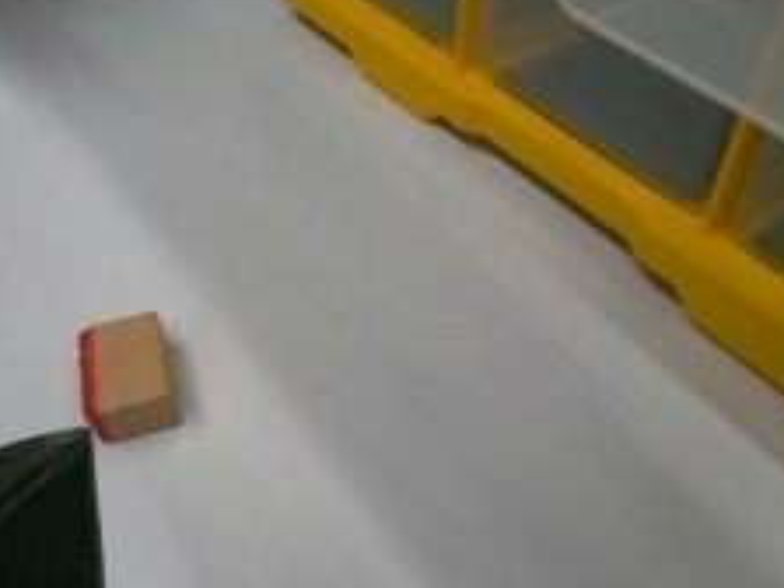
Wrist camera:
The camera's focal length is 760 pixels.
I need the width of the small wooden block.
2.5 cm
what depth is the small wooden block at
21.7 cm
